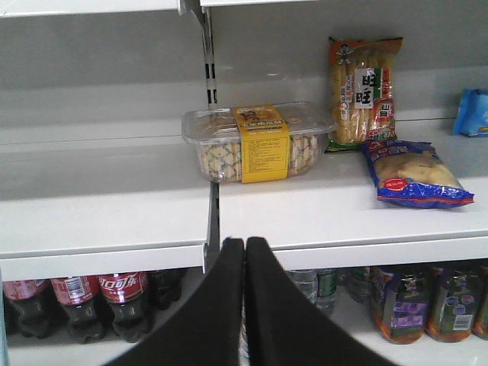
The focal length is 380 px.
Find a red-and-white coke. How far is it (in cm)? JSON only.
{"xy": [124, 290], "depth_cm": 64.2}
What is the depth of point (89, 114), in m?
0.76
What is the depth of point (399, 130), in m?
0.77
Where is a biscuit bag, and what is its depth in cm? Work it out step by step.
Pixel: (360, 64)
Edges: (364, 139), (365, 41)
Size in pixels = sqrt((365 - 364)**2 + (139 - 41)**2) = 98 px
Real size ~ 17.5 cm
Distance = focal length * real size / size in pixels = 380 * 17.5 / 98 = 67.9 cm
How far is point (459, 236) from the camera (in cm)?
46.4
